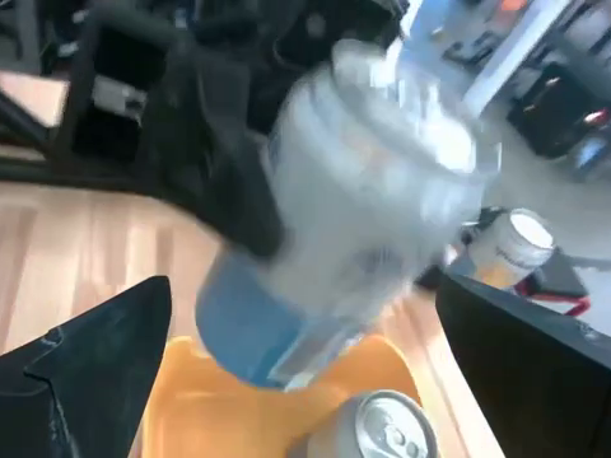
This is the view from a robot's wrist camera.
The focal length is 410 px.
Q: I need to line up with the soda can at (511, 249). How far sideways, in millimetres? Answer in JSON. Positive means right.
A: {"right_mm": 240}
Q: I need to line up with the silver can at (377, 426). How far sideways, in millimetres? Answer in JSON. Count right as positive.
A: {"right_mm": 50}
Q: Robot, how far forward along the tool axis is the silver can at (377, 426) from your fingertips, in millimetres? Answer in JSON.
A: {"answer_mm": 93}
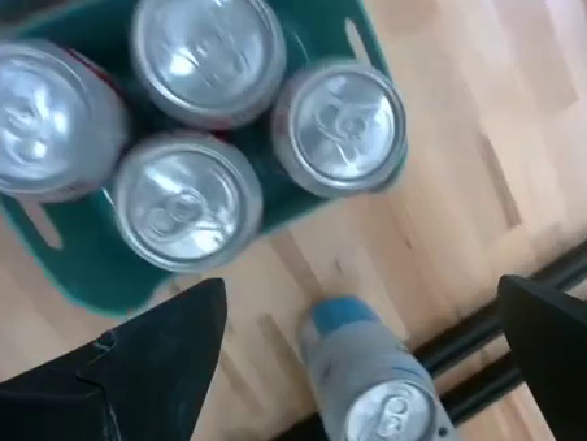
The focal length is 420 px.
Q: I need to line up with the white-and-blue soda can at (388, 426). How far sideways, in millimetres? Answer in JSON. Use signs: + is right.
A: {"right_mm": 18}
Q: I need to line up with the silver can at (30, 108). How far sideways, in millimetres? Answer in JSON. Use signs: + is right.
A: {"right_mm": -124}
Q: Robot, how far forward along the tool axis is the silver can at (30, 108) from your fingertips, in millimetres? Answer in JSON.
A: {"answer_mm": 65}
